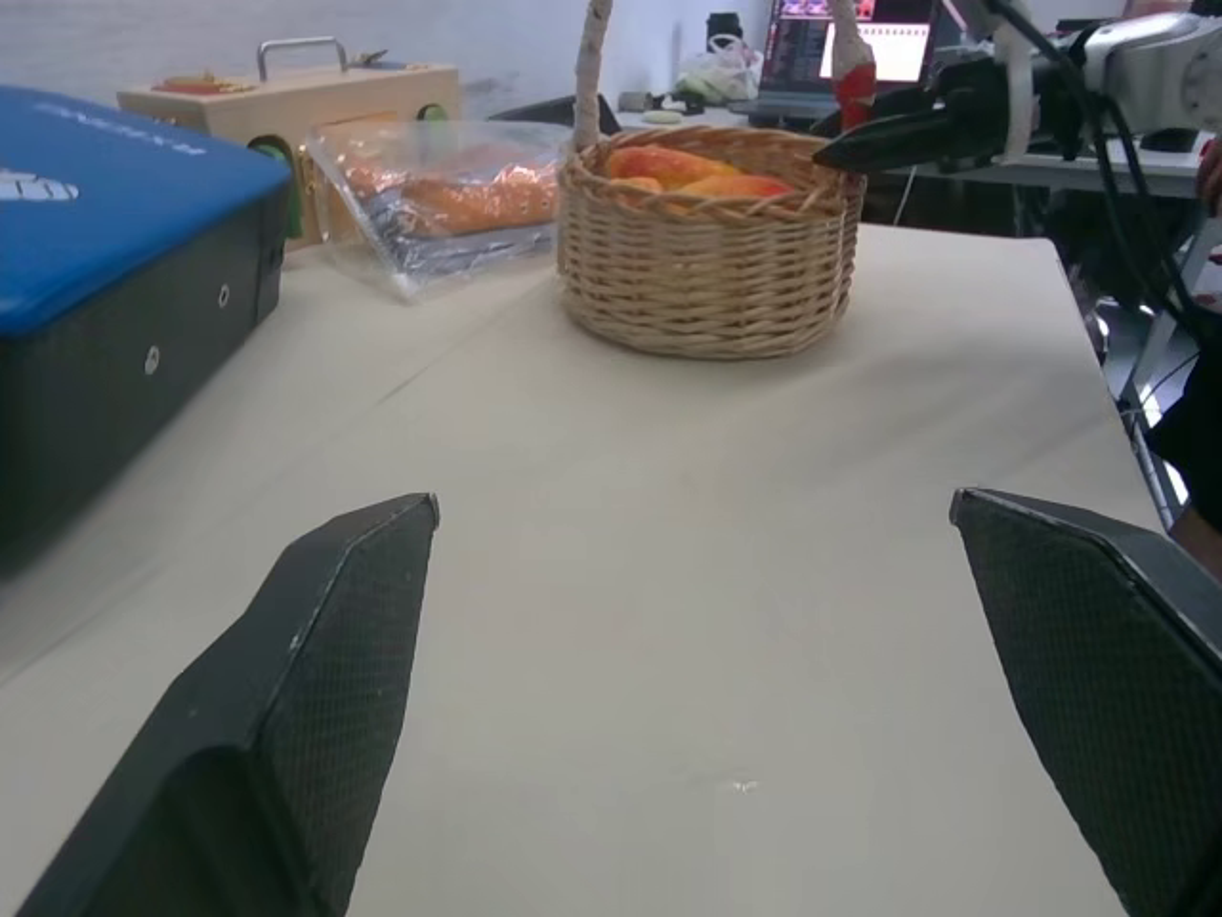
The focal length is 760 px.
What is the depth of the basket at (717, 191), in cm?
45.4
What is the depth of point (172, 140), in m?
0.453
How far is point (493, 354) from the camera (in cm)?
48.0
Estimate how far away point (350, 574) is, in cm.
7.3
